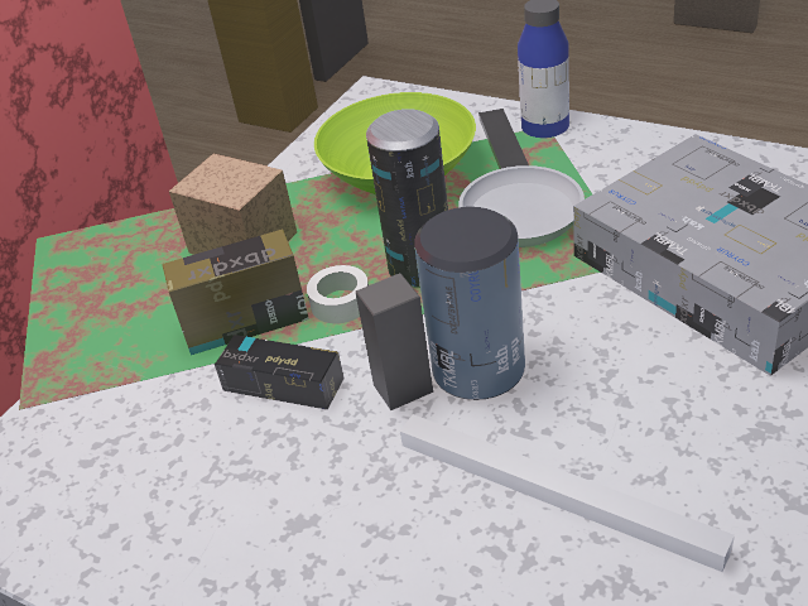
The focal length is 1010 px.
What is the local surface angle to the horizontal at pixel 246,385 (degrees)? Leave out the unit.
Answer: 90
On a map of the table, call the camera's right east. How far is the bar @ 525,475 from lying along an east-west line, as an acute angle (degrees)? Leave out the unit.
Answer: 32
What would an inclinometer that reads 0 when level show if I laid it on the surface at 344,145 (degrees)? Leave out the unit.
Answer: 49
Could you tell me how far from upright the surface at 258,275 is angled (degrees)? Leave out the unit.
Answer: 0
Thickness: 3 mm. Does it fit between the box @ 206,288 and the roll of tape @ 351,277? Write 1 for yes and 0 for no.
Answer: 1
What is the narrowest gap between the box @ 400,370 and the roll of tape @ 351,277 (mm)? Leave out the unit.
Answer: 73
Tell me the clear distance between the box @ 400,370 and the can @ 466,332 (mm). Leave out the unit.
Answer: 5
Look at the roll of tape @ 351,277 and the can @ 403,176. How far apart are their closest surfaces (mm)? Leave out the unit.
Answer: 21
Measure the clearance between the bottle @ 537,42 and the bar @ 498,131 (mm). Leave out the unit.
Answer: 11
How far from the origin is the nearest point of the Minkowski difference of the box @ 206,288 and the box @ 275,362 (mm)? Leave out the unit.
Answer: 23
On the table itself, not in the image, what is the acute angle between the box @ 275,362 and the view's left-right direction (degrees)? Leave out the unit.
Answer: 19
